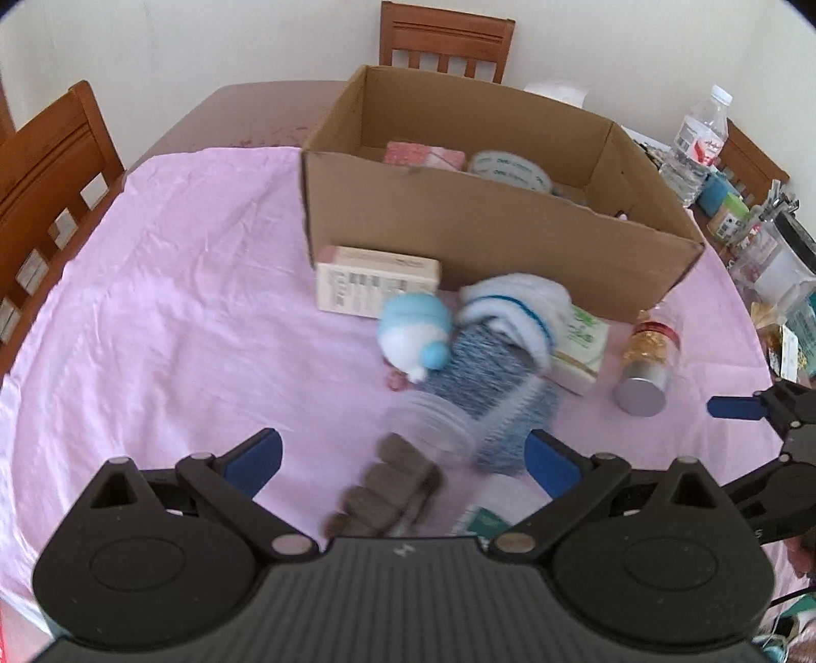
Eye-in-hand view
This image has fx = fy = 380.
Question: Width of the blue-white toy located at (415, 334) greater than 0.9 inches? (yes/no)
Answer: Yes.

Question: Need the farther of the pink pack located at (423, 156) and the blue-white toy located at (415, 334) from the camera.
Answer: pink pack

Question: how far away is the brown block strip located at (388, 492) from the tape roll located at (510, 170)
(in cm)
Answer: 33.7

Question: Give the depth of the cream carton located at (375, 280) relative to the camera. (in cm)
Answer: 24.3

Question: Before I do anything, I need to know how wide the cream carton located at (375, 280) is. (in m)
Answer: 0.046

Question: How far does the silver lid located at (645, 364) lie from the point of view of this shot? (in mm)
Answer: 226

